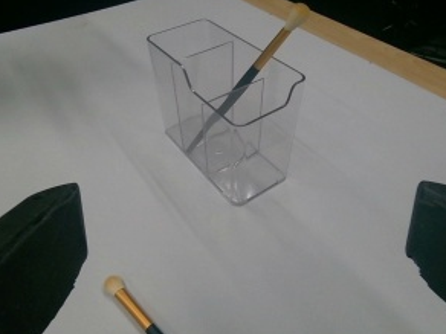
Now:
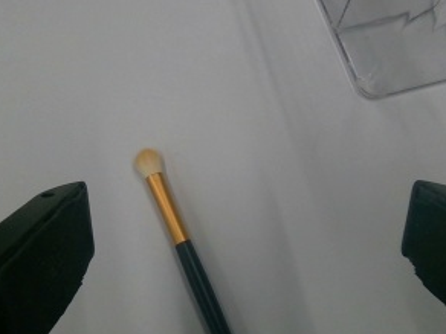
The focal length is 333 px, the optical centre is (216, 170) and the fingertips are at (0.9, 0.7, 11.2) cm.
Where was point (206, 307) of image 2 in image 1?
out of view
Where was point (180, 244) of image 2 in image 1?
[149, 328]
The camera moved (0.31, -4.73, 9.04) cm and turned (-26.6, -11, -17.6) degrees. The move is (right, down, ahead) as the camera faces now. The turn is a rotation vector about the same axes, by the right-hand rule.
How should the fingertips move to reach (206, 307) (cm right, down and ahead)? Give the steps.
In image 1: out of view, so can't triangulate
Depth ≈ 13.8 cm
Right of the camera = (x - centre x) * depth / focal length = (206 - 216) * 13.8 / 333 = -0.4 cm
Down from the camera = (y - centre y) * depth / focal length = (307 - 170) * 13.8 / 333 = 5.7 cm
From the fingertips = (right, down, depth) - fingertips = (-0.4, 5.7, 13.8) - (0.9, 0.7, 11.2) = (-1.3, 5.0, 2.6) cm
Would closing now pinch that exact spot? no
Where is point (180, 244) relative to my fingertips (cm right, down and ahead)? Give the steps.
In image 1: (149, 328)
Lens distortion: small
With the camera's turn undone = (149, 328) rotated by (26.6, 11, 17.6) degrees = (200, 148)
Shift in y = 148 - 244 = -96 px
Pixels from centre = 148 - 170 = -22 px
Depth = (focal length * move down - pixels from centre * move ahead) / shift = (333 * (-4.73) - (-22) * 9.04) / (-96) = (-1575.09 - (-198.88)) / (-96) = -1376.21 / (-96) = 14.3 cm
Right of the camera = (x - centre x) * depth / focal length = (180 - 216) * 14.3 / 333 = -1.5 cm
Down from the camera = (y - centre y) * depth / focal length = (244 - 170) * 14.3 / 333 = 3.2 cm
From the fingertips = (right, down, depth) - fingertips = (-1.5, 3.2, 14.3) - (0.9, 0.7, 11.2) = (-2.4, 2.5, 3.1) cm
Would closing now pinch that exact spot? no
